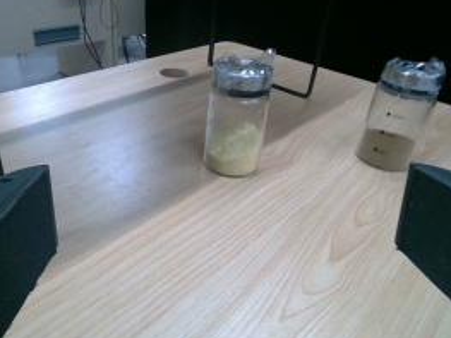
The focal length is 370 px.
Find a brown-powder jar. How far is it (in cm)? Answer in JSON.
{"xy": [400, 114], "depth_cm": 42.4}
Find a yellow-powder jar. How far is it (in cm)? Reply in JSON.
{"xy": [237, 115], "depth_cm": 38.4}
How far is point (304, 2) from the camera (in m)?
1.24
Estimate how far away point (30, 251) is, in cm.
7.9
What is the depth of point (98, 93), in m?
0.61
